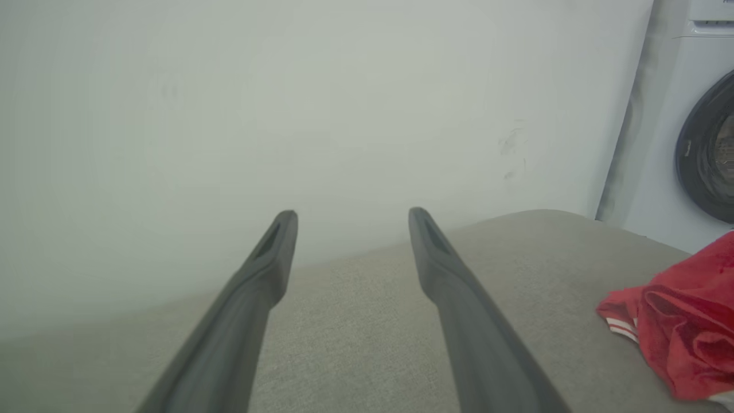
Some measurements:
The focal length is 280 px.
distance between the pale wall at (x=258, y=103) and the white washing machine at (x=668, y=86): 44.0 inches
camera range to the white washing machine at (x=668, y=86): 30.0 inches
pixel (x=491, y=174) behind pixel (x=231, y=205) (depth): 9.3 inches
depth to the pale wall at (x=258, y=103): 18.5 inches
